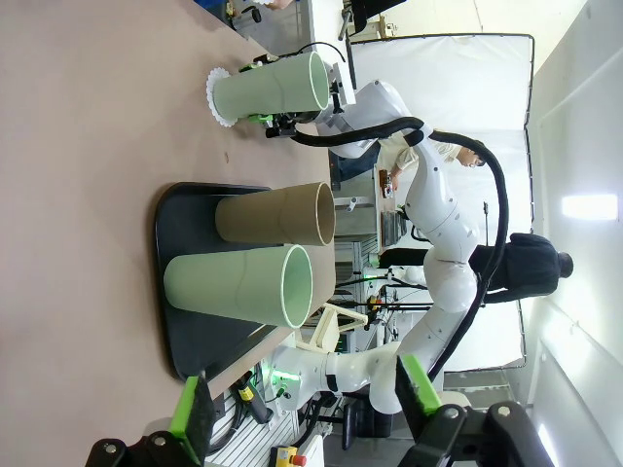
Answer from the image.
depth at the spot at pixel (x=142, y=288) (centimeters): 35.0
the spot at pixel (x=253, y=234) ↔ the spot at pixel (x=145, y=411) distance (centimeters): 25.8
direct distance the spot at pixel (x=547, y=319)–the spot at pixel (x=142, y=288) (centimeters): 420.8
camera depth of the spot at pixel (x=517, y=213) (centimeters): 320.0
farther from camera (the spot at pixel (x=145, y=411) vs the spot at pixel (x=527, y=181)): spot at pixel (x=527, y=181)
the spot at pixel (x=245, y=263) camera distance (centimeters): 33.6
